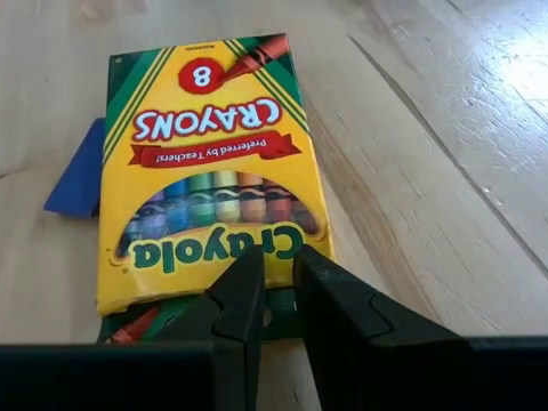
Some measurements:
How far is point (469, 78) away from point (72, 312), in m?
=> As the crow flies, point (469, 78) to point (72, 312) is 0.148 metres.
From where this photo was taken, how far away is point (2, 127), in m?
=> Measured from the camera, point (2, 127) is 0.130 metres away.
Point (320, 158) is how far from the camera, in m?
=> Along the camera's viewing axis, point (320, 158) is 0.119 metres out.
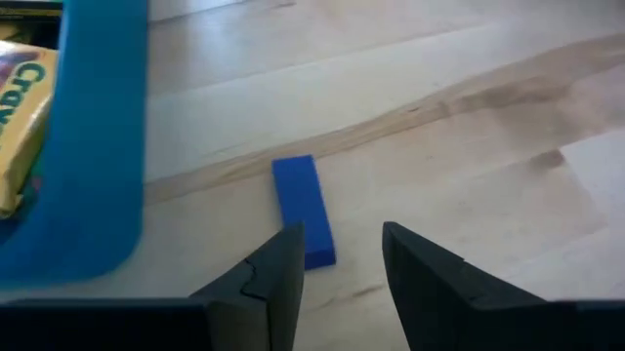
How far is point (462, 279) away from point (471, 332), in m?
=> As the crow flies, point (462, 279) to point (471, 332) is 0.012 metres.
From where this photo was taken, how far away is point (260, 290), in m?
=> Measured from the camera, point (260, 290) is 0.062 metres away.
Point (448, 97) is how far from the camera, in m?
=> Along the camera's viewing axis, point (448, 97) is 0.172 metres out.
